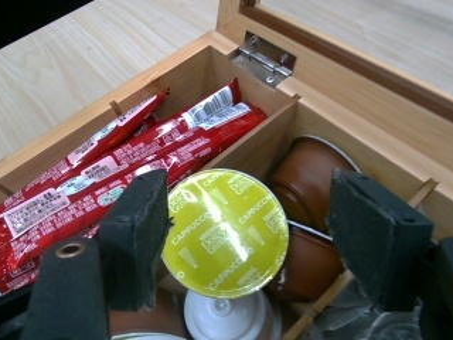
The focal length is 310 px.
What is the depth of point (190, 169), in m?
0.15
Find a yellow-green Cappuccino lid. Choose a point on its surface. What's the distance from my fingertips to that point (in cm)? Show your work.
Where the fingertips would meet: at (245, 187), depth ≈ 11.2 cm
Yellow-green Cappuccino lid: at (227, 240), depth ≈ 12.0 cm
Ahead = object depth - fingertip depth = 12.0 - 11.2 = 0.8 cm
Right of the fingertips ≈ -0.7 cm
Down from the fingertips ≈ 2.1 cm
Straight-line distance = √(ahead² + right² + down²) = √(0.8² + (-0.7)² + 2.1²) = 2.4 cm
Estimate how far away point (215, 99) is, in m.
0.17
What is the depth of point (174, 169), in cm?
14.5
